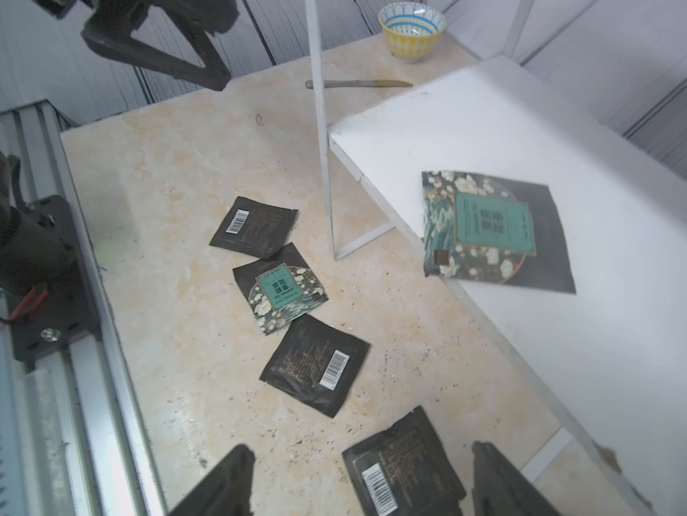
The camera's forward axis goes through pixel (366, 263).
Using camera axes x right, y down, z forward, what displacement in mm would take the gripper's fingertips to the thin black sachet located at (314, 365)?
=> [-52, 28, 201]
